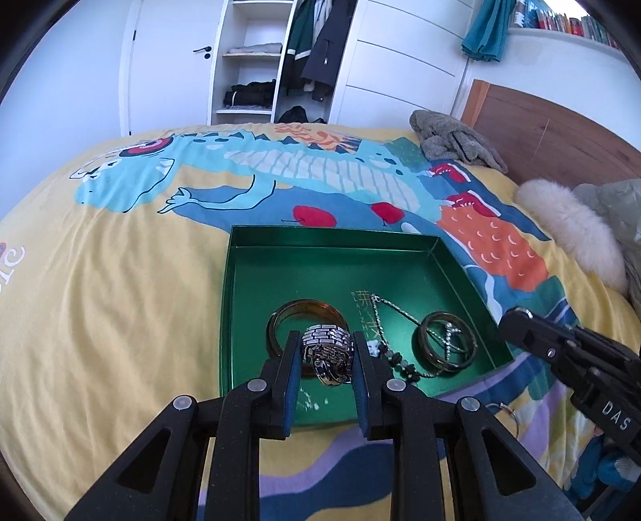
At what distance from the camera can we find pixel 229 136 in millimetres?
630

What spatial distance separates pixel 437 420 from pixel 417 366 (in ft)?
0.584

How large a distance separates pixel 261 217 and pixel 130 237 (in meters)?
0.201

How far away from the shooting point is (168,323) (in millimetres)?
202

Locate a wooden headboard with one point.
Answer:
[541,124]

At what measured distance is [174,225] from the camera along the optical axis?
0.299 metres

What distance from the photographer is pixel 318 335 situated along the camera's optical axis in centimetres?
11.7

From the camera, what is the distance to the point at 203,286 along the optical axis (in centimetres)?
24.2

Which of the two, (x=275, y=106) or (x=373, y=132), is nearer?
(x=373, y=132)

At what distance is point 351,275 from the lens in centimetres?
30.0

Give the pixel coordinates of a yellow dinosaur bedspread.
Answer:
[100,321]

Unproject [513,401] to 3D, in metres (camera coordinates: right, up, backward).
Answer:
(0.225, -0.154, -0.201)

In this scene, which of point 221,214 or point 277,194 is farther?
point 277,194

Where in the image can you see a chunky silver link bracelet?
(327, 355)

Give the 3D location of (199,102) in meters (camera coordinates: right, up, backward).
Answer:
(-0.984, 1.325, -1.385)

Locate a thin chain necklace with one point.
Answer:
(376,316)

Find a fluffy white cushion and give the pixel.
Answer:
(573,233)

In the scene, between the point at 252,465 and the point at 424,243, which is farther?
the point at 424,243

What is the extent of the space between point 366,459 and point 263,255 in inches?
9.61

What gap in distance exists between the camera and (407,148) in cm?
78.3

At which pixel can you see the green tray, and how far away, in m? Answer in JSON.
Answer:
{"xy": [333, 233], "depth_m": 0.313}

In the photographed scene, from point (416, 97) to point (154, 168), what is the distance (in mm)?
1408

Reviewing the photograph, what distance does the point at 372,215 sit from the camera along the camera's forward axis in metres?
0.398
